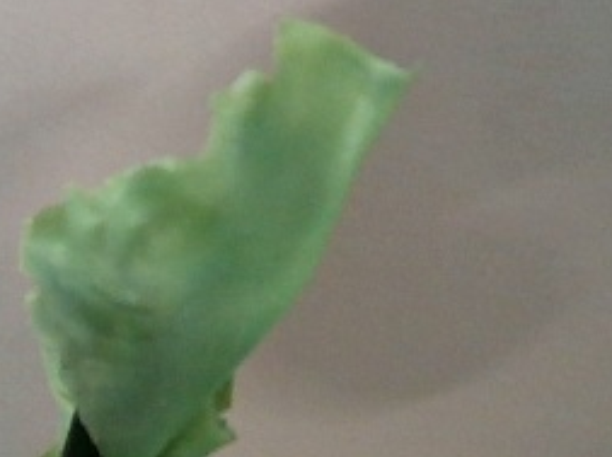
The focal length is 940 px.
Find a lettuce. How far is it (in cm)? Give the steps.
Location: (163, 269)
Edge pixels: (66, 196), (287, 306)
Apparent size = √((287 - 66)² + (306 - 196)²) = 247 px
Actual size ≈ 3.7 cm
Distance = focal length · actual size / apparent size = 940 · 3.7 / 247 = 14.1 cm
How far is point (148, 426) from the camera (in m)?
0.136
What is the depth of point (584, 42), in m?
0.232
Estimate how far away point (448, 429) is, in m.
0.261
